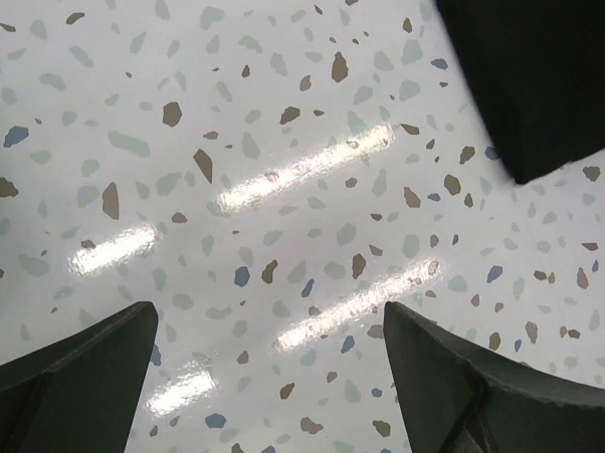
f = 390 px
<question>If you want to line up with the black shirt located at column 535, row 80, is it a left or a right move? Reply in plain English.</question>
<answer>Right, as far as I can tell.</answer>
<question>How far forward along the tool axis does the black shirt located at column 535, row 80 sit relative to the gripper's fingertips (centimeters)? Reply in plain English.</question>
<answer>About 26.0 cm, forward only.</answer>
